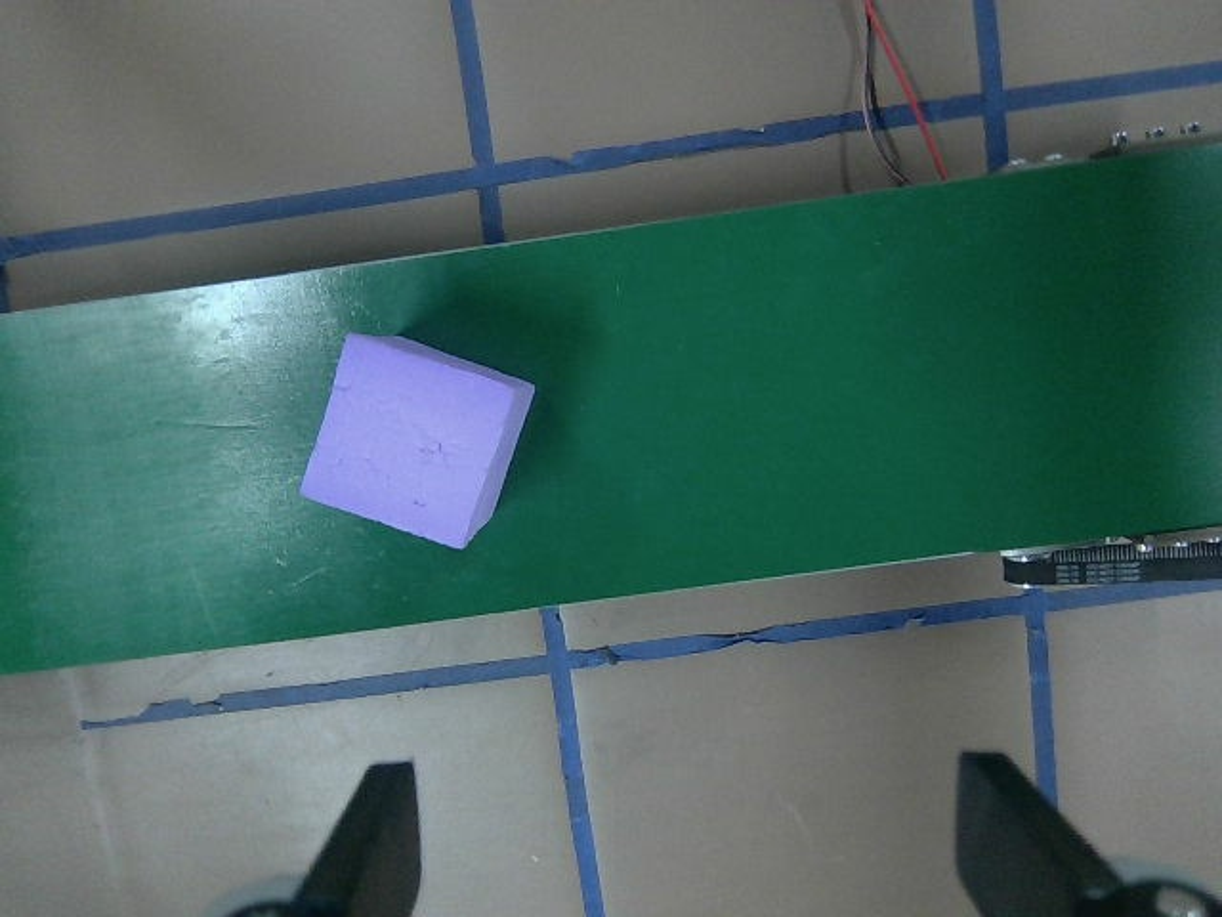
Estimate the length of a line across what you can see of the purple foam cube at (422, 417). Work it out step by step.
Physical size ≈ 6.7 cm
Opposite edges: (387, 525), (443, 354)
Size in pixels = sqrt((443 - 387)^2 + (525 - 354)^2) = 180 px
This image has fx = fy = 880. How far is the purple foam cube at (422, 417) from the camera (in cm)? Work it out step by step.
Depth = focal length * physical size / size in pixels = 880 * 6.7 / 180 = 32.8 cm
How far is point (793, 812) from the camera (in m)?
0.458
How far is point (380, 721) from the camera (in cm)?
45.4
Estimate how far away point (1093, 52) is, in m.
0.407
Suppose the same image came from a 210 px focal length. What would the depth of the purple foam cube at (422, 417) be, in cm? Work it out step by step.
Depth = focal length * physical size / size in pixels = 210 * 6.7 / 180 = 7.8 cm
